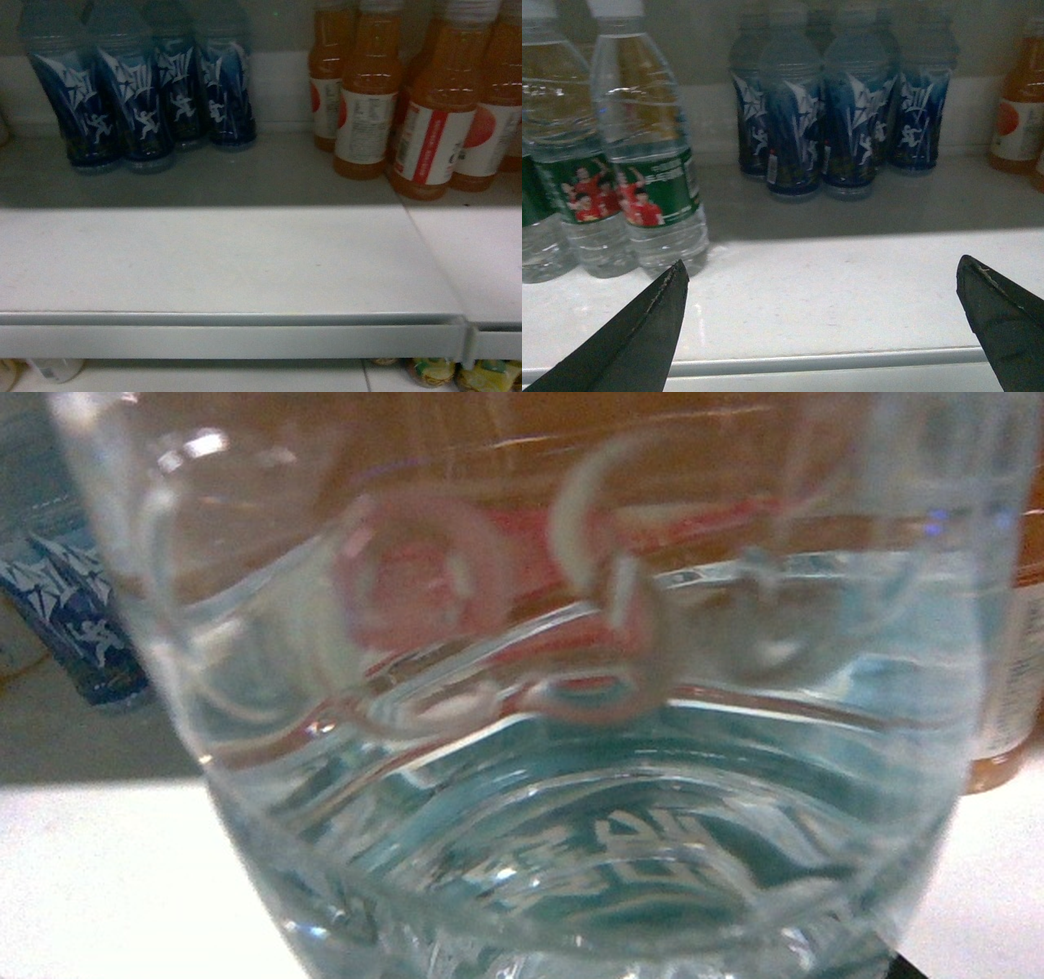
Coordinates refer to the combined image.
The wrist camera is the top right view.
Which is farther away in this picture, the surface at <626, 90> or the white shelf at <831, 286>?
white shelf at <831, 286>
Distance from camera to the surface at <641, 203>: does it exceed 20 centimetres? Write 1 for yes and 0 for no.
1
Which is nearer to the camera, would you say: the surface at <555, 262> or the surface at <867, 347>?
surface at <867, 347>
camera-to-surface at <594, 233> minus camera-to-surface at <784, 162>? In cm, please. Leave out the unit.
-11.6
